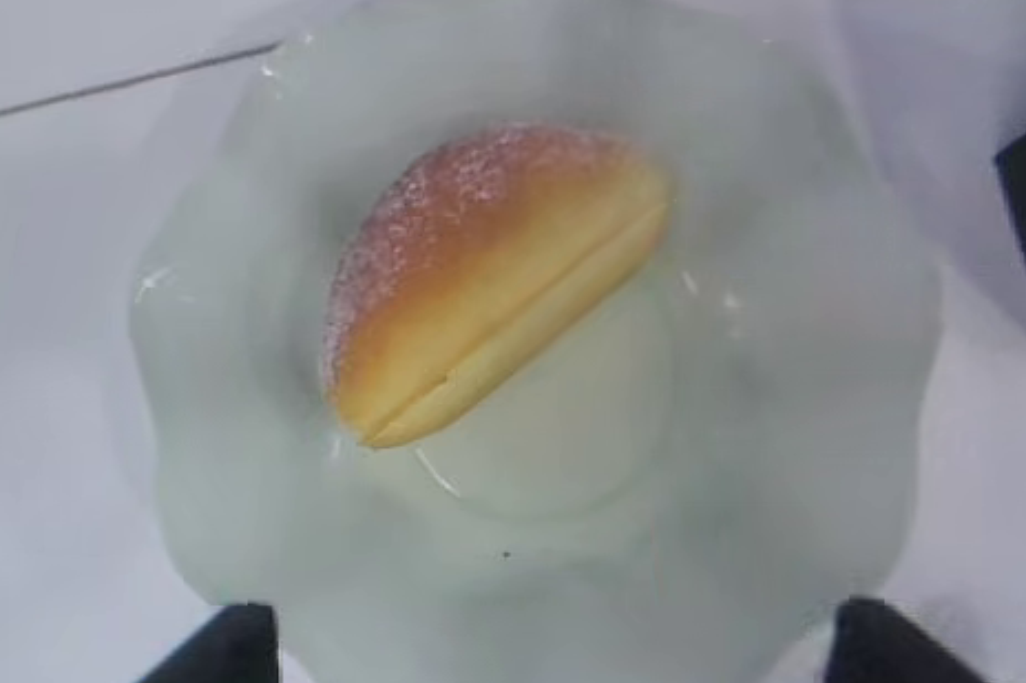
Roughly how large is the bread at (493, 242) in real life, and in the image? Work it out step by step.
Physical size ≈ 10.8 cm
Edge pixels: (325, 383), (617, 140)
Size in the image = sqrt((617 - 325)^2 + (383 - 140)^2) = 380 px
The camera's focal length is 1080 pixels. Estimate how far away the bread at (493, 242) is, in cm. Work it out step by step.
Depth = focal length * physical size / size in the image = 1080 * 10.8 / 380 = 30.7 cm
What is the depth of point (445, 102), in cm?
32.3
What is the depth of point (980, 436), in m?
0.35
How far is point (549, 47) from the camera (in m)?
0.32
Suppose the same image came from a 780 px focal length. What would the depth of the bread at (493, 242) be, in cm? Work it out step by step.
Depth = focal length * physical size / size in the image = 780 * 10.8 / 380 = 22.2 cm
